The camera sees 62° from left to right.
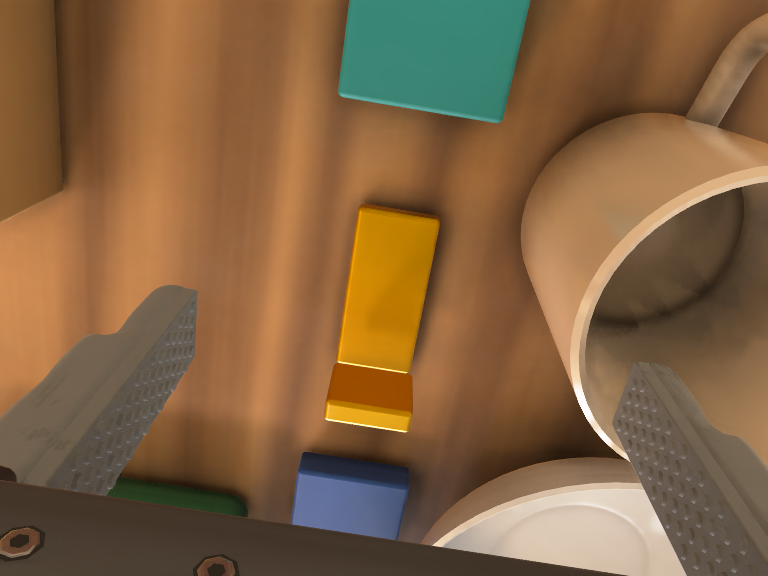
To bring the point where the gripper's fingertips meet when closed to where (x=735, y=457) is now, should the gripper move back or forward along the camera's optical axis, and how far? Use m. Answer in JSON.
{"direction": "back", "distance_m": 0.038}

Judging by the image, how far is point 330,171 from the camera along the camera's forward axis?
0.848 ft

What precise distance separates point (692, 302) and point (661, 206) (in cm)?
13.1

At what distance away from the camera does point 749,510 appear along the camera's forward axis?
112 mm

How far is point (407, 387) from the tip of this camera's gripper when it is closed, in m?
0.097

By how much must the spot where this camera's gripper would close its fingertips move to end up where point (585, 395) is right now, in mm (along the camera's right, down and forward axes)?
(49, 12, 12)

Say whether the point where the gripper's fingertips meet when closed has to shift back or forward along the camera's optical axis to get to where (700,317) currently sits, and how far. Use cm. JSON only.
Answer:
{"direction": "forward", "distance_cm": 9.3}

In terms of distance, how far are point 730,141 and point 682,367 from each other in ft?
0.306

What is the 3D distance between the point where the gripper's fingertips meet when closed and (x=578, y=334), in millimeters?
45

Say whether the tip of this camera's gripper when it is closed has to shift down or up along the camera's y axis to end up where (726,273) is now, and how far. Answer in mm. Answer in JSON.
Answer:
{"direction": "up", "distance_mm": 24}

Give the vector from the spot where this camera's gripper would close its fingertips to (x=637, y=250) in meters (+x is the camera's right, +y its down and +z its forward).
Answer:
(0.097, -0.034, 0.097)

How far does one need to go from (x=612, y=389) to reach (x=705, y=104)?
0.102m

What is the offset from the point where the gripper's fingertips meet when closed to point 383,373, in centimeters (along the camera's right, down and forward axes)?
(-0.7, 1.8, 10.1)

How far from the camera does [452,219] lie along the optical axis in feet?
0.868

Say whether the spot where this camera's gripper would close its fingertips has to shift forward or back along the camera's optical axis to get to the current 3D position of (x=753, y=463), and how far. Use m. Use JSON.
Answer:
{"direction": "back", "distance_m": 0.039}

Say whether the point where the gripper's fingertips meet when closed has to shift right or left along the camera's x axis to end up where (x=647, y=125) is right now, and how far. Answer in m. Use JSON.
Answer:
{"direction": "right", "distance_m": 0.083}

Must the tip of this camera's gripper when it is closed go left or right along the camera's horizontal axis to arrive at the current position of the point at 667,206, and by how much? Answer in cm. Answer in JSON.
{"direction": "right", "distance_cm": 6.2}

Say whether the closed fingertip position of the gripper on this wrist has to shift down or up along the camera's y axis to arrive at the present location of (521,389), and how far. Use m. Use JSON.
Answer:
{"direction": "down", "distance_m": 0.029}

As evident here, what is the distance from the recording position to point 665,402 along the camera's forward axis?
14.3 centimetres

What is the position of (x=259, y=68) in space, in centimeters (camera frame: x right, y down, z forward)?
(-4.8, -8.4, 24.4)
